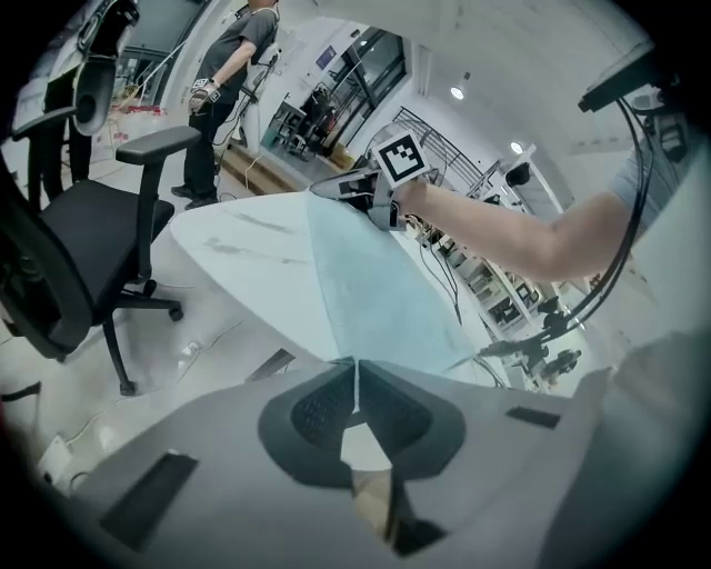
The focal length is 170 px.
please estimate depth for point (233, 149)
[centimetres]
162.4 cm.
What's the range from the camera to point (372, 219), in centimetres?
The depth is 28.5 cm.
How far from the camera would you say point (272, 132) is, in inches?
Point (272, 132) sits about 75.9 in away.
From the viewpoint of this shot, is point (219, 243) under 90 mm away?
No.
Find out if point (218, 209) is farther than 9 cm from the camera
Yes.
